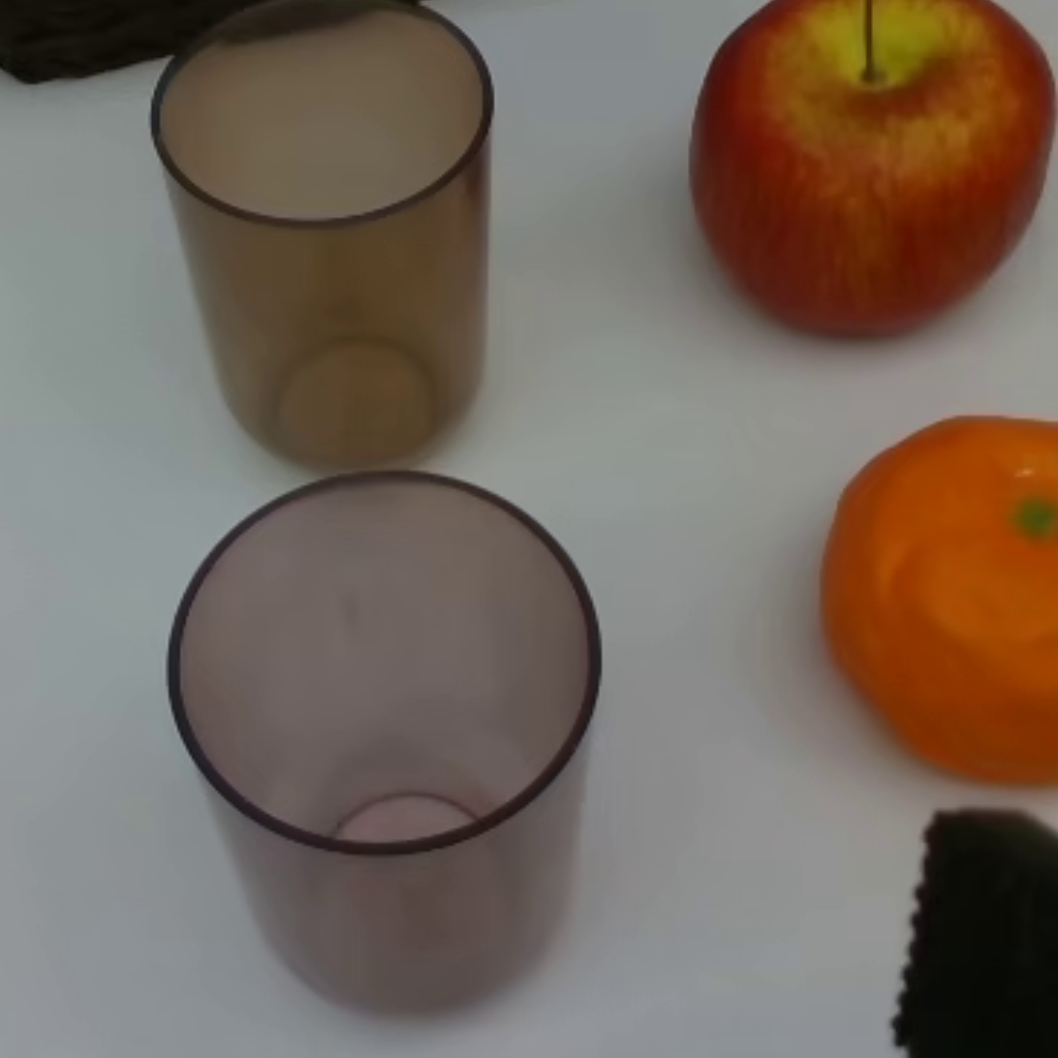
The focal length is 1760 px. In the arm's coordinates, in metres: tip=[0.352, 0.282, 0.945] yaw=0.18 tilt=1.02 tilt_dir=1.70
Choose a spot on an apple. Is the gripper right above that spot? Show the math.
Apple: pixel (873, 158)
Going straight down, the gripper lands: below the picture
Error right in the picture ≈ 0.130 m
Error up in the picture ≈ 0.239 m
Picture right, in the arm's axes = (cos(yaw), sin(yaw)) = (cos(0.18), sin(0.18)) = (0.984, 0.179)
Picture up, in the arm's axes = (-sin(yaw), cos(yaw)) = (-0.179, 0.984)
Move = error right × picture right + error up × picture up = 0.130 × (0.984, 0.179) + 0.239 × (-0.179, 0.984) = (0.085, 0.258) m
Target = tip + move = (0.352, 0.282) + (0.085, 0.258) = (0.437, 0.540) m
Distance to move = √(0.085² + 0.258²) = 0.272 m
Lined up (within 0.02 m)? 0.272 ≥ 0.02, so no
